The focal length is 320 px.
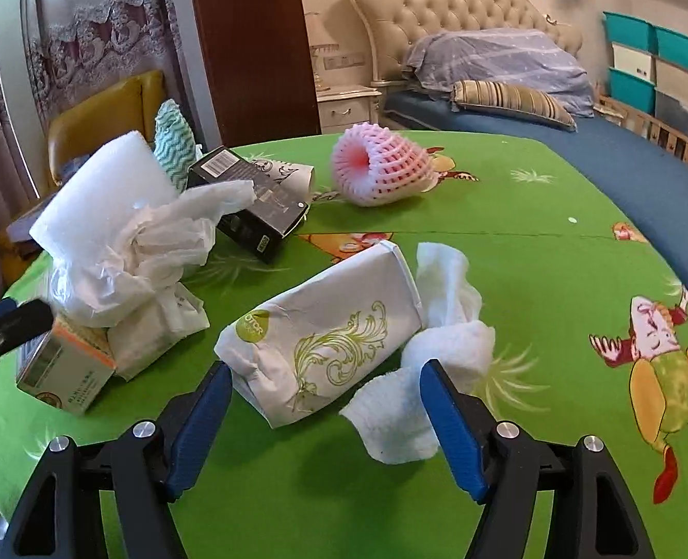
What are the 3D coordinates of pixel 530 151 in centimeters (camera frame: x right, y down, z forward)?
(28.1, -19.2, 38.9)

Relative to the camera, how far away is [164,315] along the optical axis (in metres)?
0.16

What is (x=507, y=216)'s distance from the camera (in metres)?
0.25

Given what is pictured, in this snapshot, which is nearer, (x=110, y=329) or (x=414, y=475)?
(x=414, y=475)

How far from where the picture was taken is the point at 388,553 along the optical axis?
87 millimetres

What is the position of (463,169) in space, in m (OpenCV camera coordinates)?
(0.139, -0.126, 0.335)

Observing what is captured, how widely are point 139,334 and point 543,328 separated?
23.7cm

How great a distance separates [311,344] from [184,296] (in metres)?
0.11

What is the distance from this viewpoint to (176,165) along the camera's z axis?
0.651 feet

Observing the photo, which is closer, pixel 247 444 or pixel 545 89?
pixel 247 444

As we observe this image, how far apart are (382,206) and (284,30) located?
67.7cm

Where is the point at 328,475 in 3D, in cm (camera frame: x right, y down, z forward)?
(-0.5, 8.2, 11.6)

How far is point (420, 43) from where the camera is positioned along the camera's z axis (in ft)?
4.38

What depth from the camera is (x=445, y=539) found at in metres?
0.09

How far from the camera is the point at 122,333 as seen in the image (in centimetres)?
15.2

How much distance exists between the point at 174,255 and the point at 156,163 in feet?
0.20

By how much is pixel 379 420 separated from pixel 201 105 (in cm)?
171.2

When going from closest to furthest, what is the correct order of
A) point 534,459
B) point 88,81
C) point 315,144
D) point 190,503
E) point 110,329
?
point 534,459 → point 190,503 → point 110,329 → point 315,144 → point 88,81

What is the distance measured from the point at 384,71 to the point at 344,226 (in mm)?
1901

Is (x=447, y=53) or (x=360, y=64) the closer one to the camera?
(x=447, y=53)

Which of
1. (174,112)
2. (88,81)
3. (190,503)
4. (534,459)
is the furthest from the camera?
(88,81)

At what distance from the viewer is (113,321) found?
14.2cm

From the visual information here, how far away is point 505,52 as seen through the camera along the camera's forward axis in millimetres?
1242
